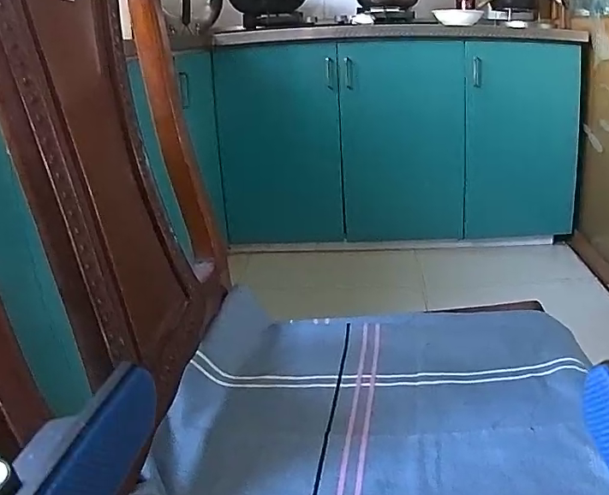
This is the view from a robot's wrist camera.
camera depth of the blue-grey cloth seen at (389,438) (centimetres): 45.2
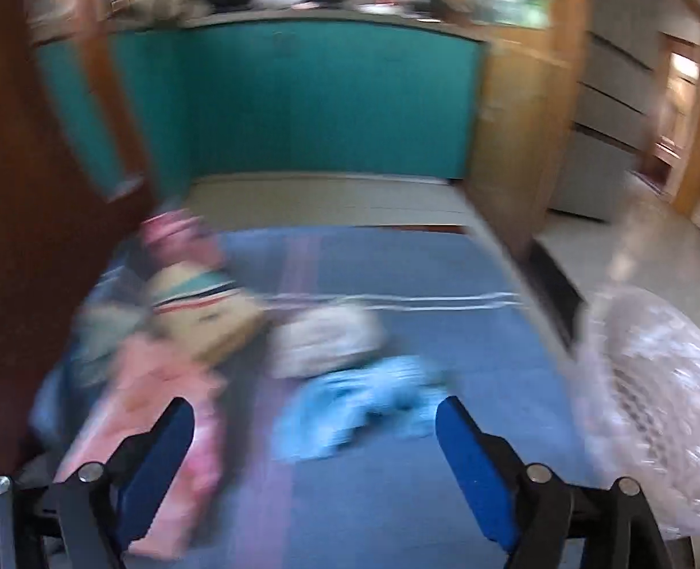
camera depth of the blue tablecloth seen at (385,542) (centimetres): 16.2
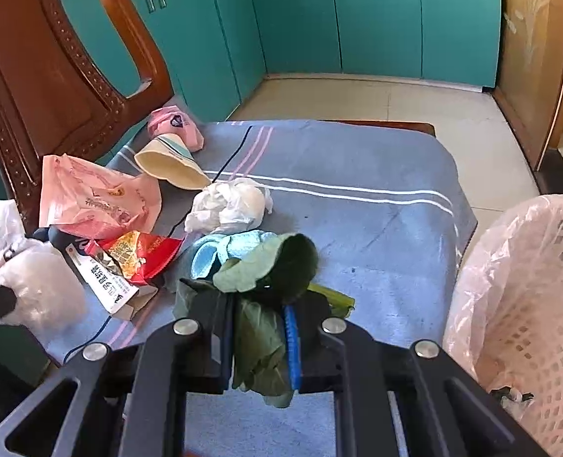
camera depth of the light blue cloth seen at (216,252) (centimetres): 24.6
